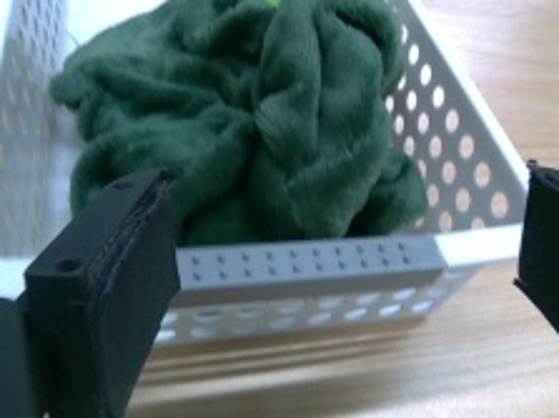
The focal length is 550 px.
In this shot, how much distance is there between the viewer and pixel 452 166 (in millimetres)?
215

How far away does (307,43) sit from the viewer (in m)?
0.19

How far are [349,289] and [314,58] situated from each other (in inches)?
3.24

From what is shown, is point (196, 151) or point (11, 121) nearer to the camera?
point (11, 121)

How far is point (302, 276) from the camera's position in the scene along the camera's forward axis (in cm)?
14.2

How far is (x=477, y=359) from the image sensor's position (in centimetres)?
22.2

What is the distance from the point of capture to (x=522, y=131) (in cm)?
31.8

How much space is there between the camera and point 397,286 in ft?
0.52

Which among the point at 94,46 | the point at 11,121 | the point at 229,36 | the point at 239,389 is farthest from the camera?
the point at 94,46

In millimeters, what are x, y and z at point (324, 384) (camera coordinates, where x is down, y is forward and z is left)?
(64, 205, -17)

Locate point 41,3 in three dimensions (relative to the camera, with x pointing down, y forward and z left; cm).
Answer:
(-9.1, 23.6, 10.5)

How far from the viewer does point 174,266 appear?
0.10 metres

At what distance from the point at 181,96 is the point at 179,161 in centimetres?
4.3

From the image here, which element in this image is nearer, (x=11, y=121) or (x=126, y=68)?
(x=11, y=121)

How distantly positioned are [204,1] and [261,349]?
0.16 m

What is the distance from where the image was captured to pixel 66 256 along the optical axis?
72mm

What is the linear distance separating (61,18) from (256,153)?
0.17 m

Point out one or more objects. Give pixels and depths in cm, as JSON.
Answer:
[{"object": "cloth", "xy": [264, 111], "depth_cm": 18.4}, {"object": "basket", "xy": [16, 98], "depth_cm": 18.4}]
